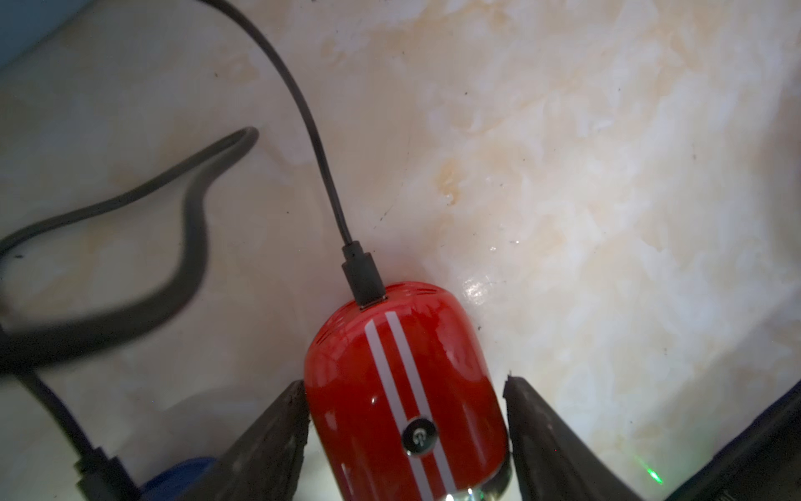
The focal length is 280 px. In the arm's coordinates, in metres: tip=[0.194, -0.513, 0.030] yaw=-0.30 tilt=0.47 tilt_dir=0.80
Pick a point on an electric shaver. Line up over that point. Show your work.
Electric shaver: pixel (403, 391)
Where the gripper would land: (403, 400)
Error right in the image ≈ -0.005 m
Error up in the image ≈ 0.015 m
Image right, in the arm's axes = (cos(yaw), sin(yaw)) = (cos(-0.30), sin(-0.30)) = (0.955, -0.296)
Image up, in the arm's axes = (-sin(yaw), cos(yaw)) = (0.296, 0.955)
Move = error right · image right + error up · image up = -0.005 · (0.955, -0.296) + 0.015 · (0.296, 0.955) = (0.000, 0.016) m
Goal = tip + move = (0.194, -0.513) + (0.000, 0.016) = (0.194, -0.497) m
Length of the move = √(0.000² + 0.016²) = 0.016 m
Lined up to begin with (within 0.02 m)? 0.016 < 0.02, so yes
